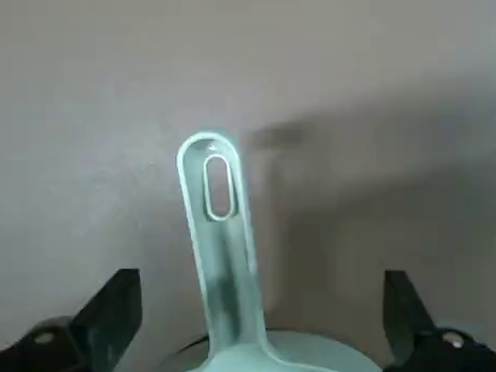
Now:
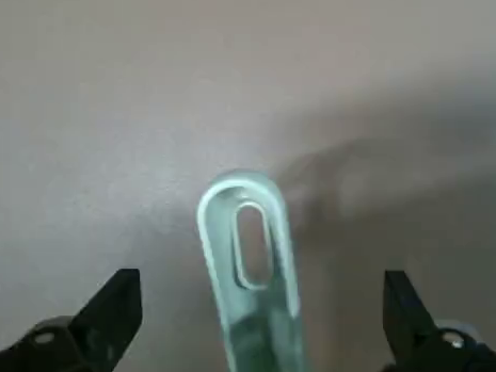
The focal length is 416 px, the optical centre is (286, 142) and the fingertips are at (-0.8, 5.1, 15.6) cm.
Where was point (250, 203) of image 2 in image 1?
[217, 154]
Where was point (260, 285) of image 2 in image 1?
[224, 217]
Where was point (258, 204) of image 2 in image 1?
[224, 156]
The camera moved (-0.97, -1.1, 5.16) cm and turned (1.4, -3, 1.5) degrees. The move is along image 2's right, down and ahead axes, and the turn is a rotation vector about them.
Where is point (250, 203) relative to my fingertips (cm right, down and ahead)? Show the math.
Same point in image 1: (217, 154)
Lens distortion: small
Without the rotation = (217, 154) rotated by (-1.4, 3, -1.5) degrees = (240, 166)
Parallax in y = 166 − 203 = -37 px
Pixels from centre = 166 − 142 = 24 px
Depth = (focal length × move down − pixels from centre × move ahead) ÷ parallax = (416 × (-1.1) − 24 × 5.16) ÷ (-37) = (-457.6 − 123.84) ÷ (-37) = -581.44 ÷ (-37) = 15.7 cm
Right of the camera = (x − centre x) × depth ÷ focal length = (250 − 286) × 15.7 ÷ 416 = -1.4 cm
Down from the camera = (y − centre y) × depth ÷ focal length = (203 − 142) × 15.7 ÷ 416 = 2.3 cm
From the fingertips = (right, down, depth) − fingertips = (-1.4, 2.3, 15.7) − (-0.8, 5.1, 15.6) = (-0.6, -2.8, 0.1) cm
Is that point where the fingertips would close? no
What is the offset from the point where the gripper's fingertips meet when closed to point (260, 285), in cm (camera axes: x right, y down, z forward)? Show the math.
Same point in image 1: (224, 217)
Lens distortion: small
Without the rotation = (224, 217) rotated by (-1.4, 3, -1.5) degrees = (248, 228)
Parallax in y = 228 − 285 = -57 px
Pixels from centre = 228 − 142 = 86 px
Depth = (focal length × move down − pixels from centre × move ahead) ÷ parallax = (416 × (-1.1) − 86 × 5.16) ÷ (-57) = (-457.6 − 443.76) ÷ (-57) = -901.36 ÷ (-57) = 15.8 cm
Right of the camera = (x − centre x) × depth ÷ focal length = (260 − 286) × 15.8 ÷ 416 = -1.0 cm
Down from the camera = (y − centre y) × depth ÷ focal length = (285 − 142) × 15.8 ÷ 416 = 5.4 cm
From the fingertips = (right, down, depth) − fingertips = (-1.0, 5.4, 15.8) − (-0.8, 5.1, 15.6) = (-0.2, 0.3, 0.2) cm
Is that point where the fingertips would close? yes
